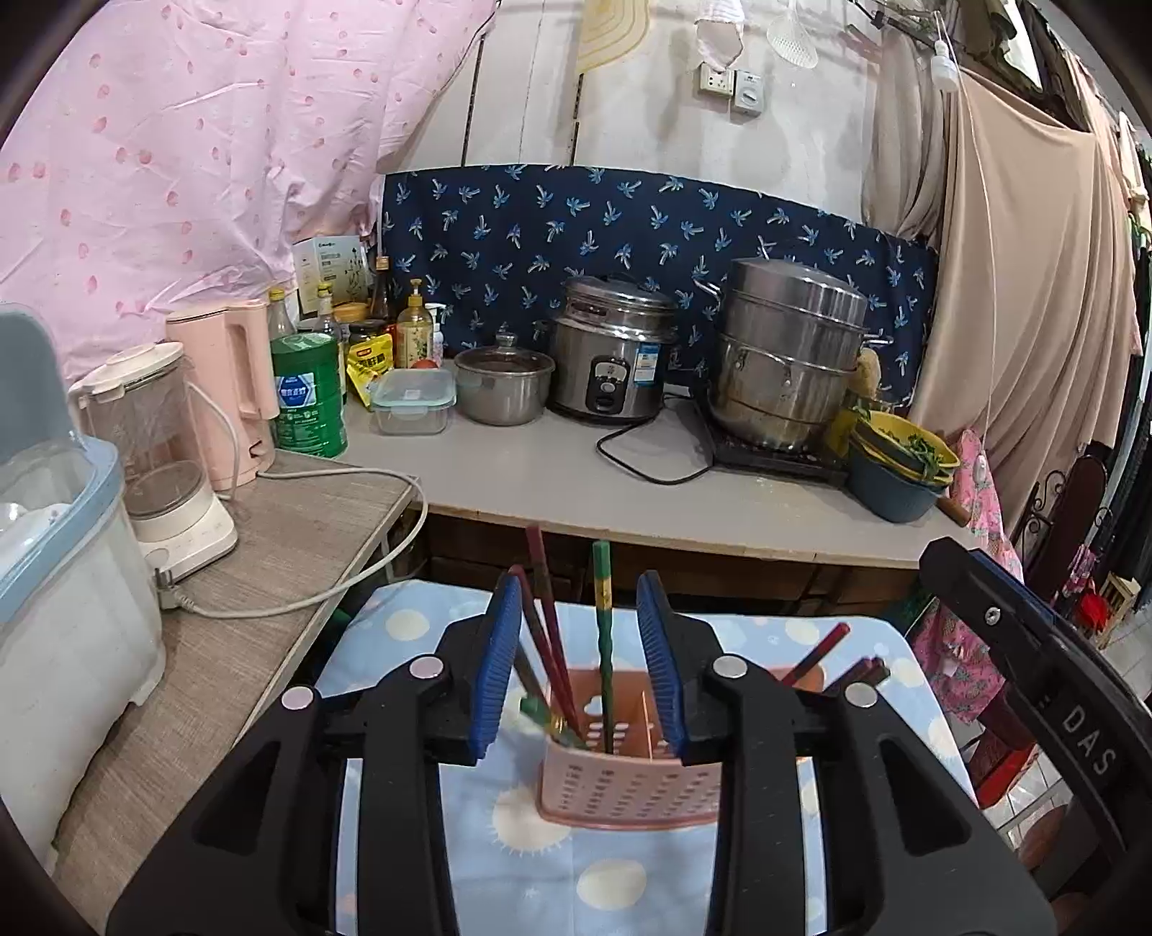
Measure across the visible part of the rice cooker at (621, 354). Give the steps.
Physical span: about 22.6 cm
Edge pixels: (551, 337), (666, 365)
Apparent span = sqrt((666 - 551)^2 + (365 - 337)^2) = 118 px
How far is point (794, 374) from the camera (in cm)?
66.1
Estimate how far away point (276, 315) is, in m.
0.69
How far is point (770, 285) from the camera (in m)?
0.64
